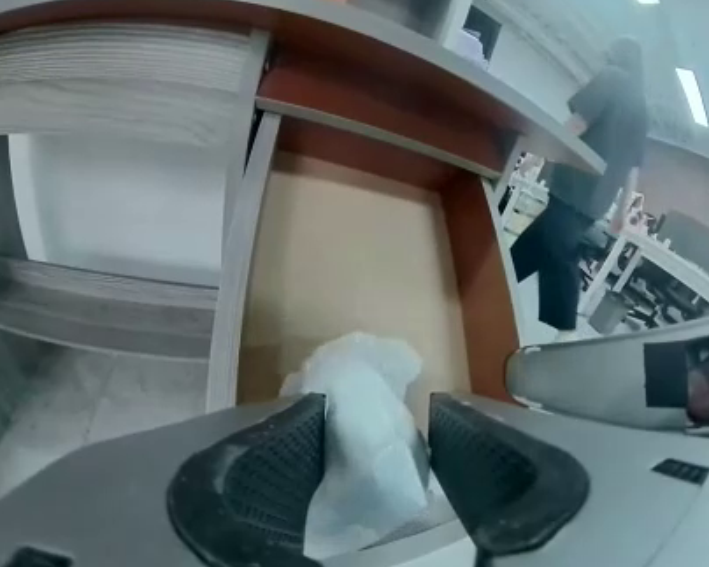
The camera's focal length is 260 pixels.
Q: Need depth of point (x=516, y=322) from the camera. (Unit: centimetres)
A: 16.8
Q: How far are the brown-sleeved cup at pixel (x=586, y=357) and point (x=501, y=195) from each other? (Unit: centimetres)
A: Can't see any brown-sleeved cup
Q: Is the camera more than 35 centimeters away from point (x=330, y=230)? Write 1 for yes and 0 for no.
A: 0
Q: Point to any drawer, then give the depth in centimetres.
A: (x=344, y=243), 20.3 centimeters
